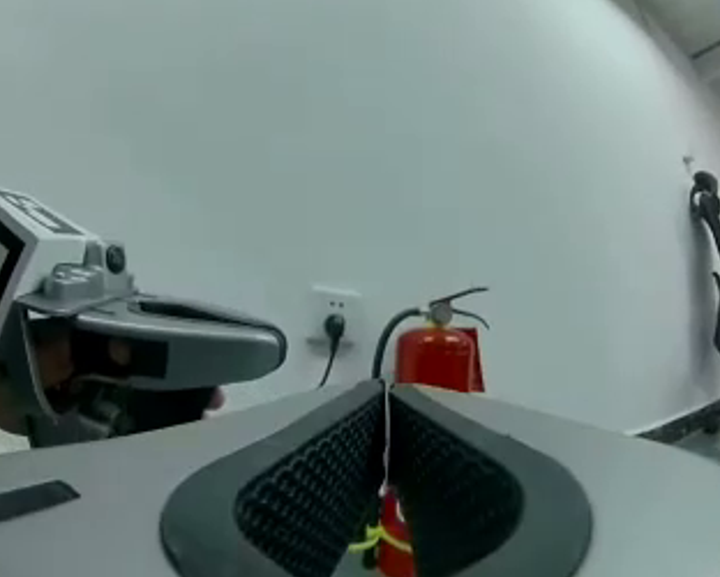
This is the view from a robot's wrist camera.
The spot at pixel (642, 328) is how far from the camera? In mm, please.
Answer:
998
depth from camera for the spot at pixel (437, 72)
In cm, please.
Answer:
73.2
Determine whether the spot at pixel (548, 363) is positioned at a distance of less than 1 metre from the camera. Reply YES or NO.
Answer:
YES
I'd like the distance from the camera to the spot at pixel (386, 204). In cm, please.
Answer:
66.8
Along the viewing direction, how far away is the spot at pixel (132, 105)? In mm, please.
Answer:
497
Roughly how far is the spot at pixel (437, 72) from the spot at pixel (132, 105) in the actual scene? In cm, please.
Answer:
67.8
